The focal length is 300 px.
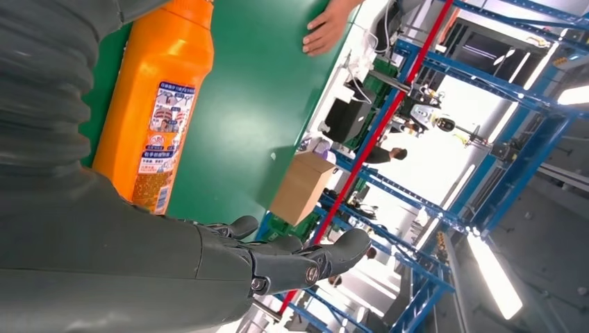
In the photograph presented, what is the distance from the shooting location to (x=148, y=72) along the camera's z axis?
0.862 feet

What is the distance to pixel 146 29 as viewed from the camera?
0.251 meters

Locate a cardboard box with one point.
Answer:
[298,188]

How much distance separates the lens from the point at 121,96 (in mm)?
270

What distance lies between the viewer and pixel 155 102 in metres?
0.278

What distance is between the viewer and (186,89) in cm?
29.6

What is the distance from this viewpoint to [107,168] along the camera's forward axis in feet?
0.956
